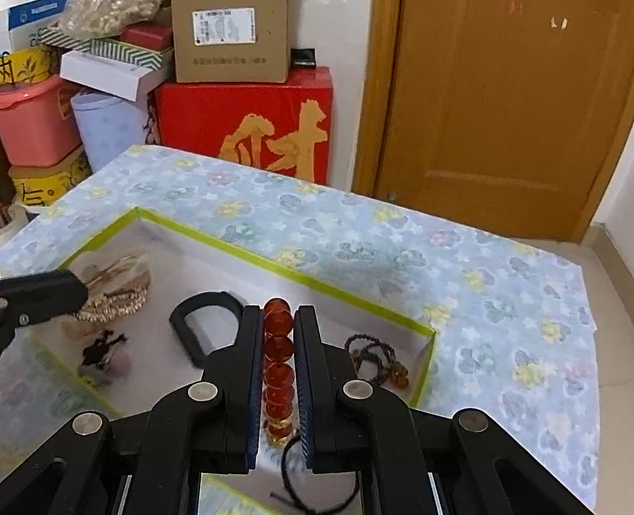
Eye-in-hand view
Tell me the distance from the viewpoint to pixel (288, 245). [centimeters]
Somewhere near 34 cm.

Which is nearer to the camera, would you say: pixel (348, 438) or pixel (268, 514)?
The closer one is pixel (348, 438).

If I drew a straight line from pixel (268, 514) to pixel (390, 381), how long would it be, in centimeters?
Around 12 cm, point to point.

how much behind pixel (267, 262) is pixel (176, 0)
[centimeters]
My estimate is 30 cm.

